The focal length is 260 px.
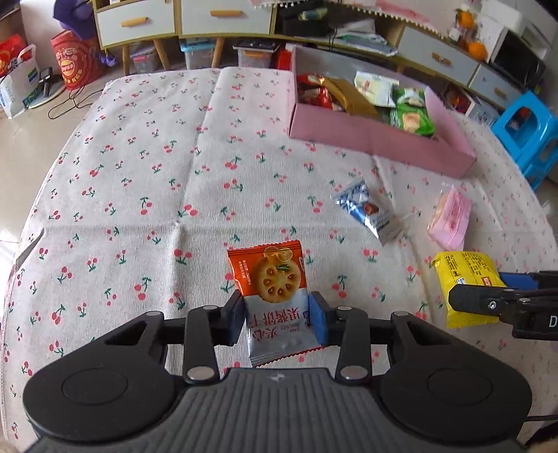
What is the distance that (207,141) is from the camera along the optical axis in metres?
0.253

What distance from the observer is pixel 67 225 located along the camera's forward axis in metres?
0.187

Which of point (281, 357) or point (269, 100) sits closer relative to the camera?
point (281, 357)

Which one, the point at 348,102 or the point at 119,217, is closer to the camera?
the point at 119,217

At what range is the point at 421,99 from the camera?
263 mm

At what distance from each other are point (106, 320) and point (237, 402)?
0.161 metres

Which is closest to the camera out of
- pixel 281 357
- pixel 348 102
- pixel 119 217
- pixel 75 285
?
pixel 281 357

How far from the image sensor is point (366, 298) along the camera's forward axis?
0.616ft

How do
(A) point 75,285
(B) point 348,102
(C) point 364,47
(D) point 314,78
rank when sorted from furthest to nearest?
(C) point 364,47, (D) point 314,78, (B) point 348,102, (A) point 75,285

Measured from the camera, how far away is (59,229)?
184mm

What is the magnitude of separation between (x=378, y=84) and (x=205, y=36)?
2.958 feet

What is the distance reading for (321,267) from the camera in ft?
0.648

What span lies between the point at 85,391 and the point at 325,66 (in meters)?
0.454

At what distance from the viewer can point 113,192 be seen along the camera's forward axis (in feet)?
0.690

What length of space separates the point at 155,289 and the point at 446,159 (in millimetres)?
341

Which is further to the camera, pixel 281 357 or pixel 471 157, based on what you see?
pixel 471 157

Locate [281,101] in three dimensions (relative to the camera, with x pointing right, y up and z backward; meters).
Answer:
(0.006, 0.177, -0.307)

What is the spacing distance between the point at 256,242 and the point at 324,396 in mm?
156

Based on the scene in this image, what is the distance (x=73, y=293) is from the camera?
159 mm

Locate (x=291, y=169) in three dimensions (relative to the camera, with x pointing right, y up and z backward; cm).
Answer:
(1.4, 6.5, -24.5)

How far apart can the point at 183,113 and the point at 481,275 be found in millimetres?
348

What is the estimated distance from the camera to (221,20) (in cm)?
73.0

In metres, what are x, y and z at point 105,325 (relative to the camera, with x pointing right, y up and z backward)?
(-0.126, -0.065, -0.153)
